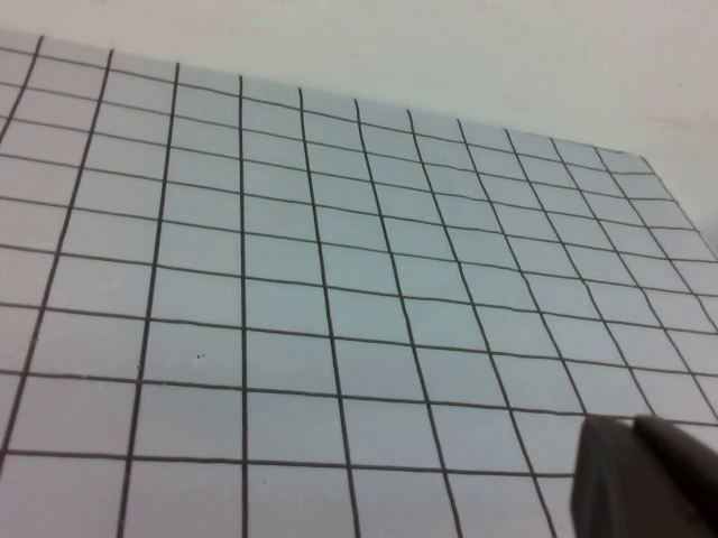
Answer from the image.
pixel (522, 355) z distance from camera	42.1cm
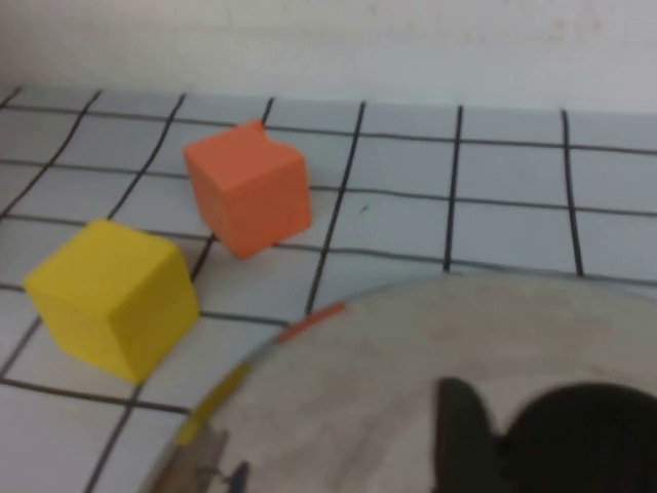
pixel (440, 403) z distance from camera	10.6cm
